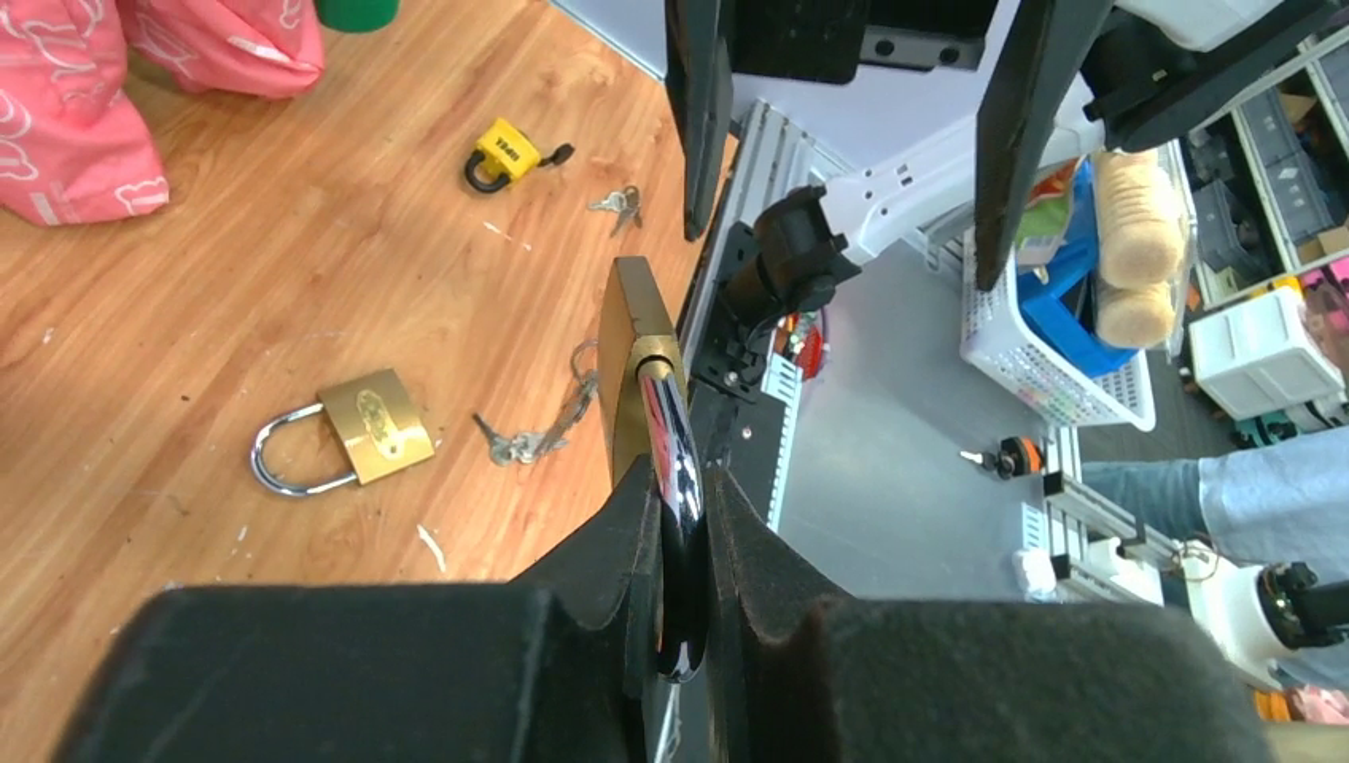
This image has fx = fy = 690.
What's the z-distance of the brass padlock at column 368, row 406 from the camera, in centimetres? Roughly 44.4 centimetres.
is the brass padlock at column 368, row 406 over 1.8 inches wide Yes.
